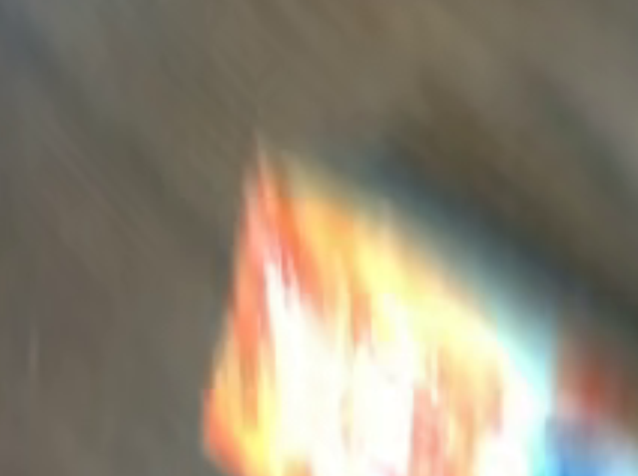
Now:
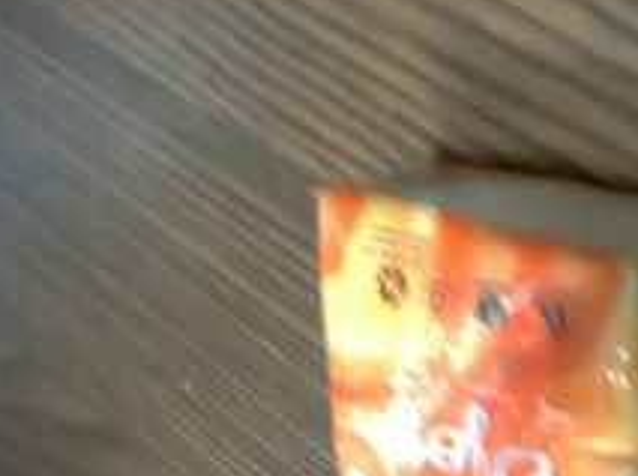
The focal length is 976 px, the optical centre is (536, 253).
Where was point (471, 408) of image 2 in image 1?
moved
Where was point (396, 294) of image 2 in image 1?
moved
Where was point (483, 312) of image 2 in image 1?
moved
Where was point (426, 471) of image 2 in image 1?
moved
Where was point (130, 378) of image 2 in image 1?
out of view
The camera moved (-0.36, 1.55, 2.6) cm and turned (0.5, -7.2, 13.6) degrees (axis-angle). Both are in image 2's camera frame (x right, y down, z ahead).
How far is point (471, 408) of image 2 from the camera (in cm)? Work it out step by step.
Same point in image 1: it moved, so can't triangulate
Estimated depth ~ 12.3 cm
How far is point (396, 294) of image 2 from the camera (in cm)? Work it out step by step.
Same point in image 1: it moved, so can't triangulate
Estimated depth ~ 12.6 cm
